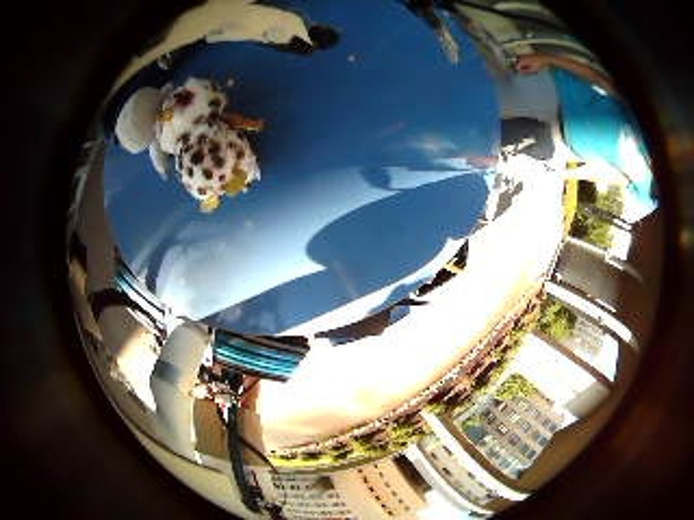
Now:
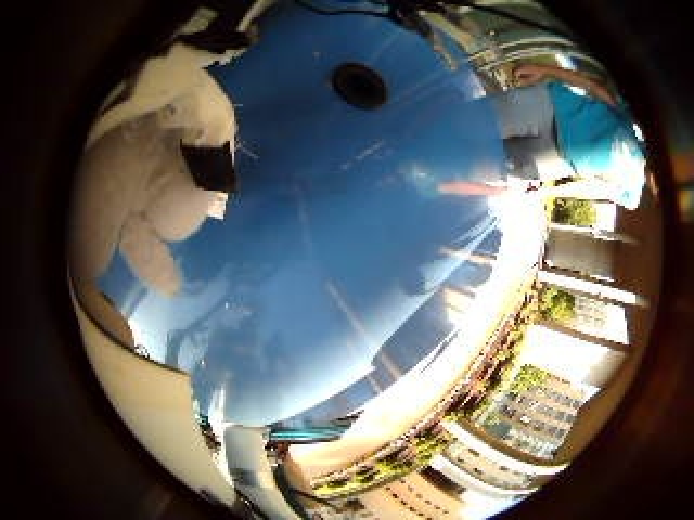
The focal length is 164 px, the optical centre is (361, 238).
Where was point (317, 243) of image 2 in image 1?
hidden
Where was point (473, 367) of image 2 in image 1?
[463, 362]
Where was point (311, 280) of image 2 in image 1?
hidden
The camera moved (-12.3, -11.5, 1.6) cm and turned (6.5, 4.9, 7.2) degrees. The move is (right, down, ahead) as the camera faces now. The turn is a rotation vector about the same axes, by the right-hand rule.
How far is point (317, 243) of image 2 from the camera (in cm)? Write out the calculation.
In image 1: hidden, so can't triangulate
Estimated depth ≈ 15.3 cm
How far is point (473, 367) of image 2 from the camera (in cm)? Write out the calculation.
In image 1: (463, 362)
Lens distortion: too large to triangulate
Estimated depth ≈ 271.1 cm
